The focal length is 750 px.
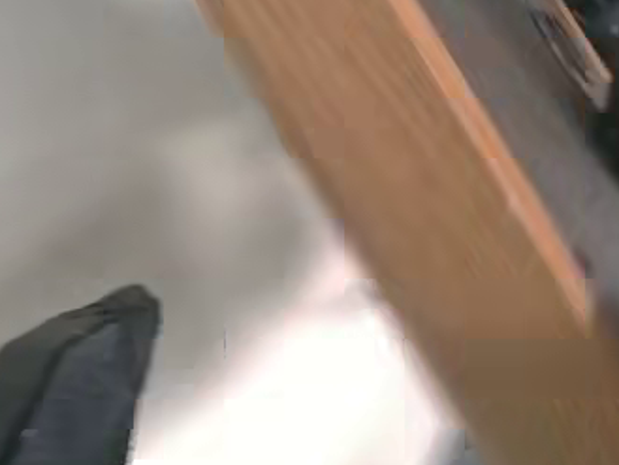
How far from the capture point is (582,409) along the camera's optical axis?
79 mm

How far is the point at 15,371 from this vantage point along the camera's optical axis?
0.244 ft

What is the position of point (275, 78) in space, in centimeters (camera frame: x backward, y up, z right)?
(-8.6, 1.8, -0.4)

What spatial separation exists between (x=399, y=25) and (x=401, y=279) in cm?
2.8

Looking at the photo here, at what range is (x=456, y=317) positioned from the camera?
0.08m

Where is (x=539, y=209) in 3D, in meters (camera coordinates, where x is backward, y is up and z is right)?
(-0.082, 0.003, 0.026)

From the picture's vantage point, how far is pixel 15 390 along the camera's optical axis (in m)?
0.07

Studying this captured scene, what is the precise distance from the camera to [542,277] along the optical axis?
0.254 feet

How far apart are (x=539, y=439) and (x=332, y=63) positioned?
48 millimetres

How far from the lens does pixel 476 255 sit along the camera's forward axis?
80 millimetres

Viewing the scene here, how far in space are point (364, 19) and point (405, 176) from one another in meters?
0.02

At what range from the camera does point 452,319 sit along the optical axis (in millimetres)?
83

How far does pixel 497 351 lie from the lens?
0.265 ft

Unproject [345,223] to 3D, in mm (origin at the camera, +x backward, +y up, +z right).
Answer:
(-88, 1, 4)

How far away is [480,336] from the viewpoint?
3.21 inches

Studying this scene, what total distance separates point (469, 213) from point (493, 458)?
3.1 centimetres
